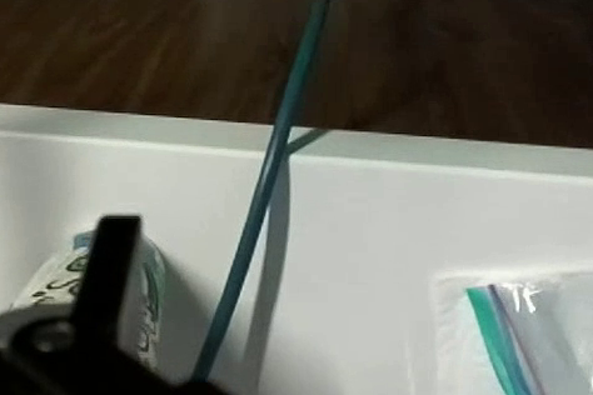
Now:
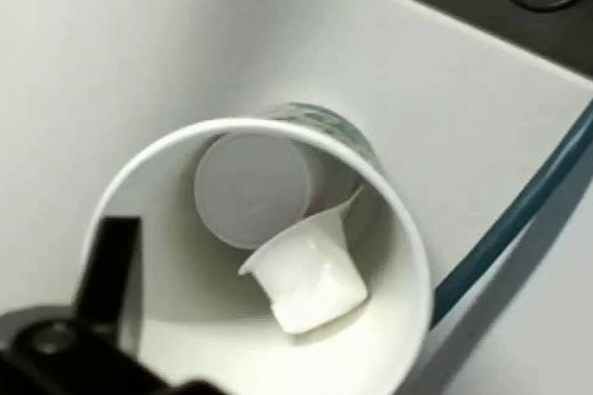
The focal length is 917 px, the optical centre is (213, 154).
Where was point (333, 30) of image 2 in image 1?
[87, 174]
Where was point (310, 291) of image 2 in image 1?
hidden
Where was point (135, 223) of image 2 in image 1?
on the gripper
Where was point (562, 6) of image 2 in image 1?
out of view
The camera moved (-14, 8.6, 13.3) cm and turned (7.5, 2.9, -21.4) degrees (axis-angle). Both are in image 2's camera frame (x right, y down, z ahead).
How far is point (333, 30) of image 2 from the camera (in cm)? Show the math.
In image 1: (87, 174)
Lens distortion: small
Corrected for the turn = (87, 174) rotated by (-7.5, -2.9, 21.4) degrees = (18, 236)
Disparity in x = 18 - 333 = -315 px
Pixels from centre = 18 - 213 = -195 px
Depth = (focal length · move right - pixels from centre · move ahead) / disparity = (917 · (-14) - (-195) · 13.3) / (-315) = (-12838 - (-2593.5)) / (-315) = -10244.5 / (-315) = 32.5 cm
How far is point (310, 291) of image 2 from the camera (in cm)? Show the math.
In image 1: hidden, so can't triangulate
Depth by eye ≈ 26.6 cm
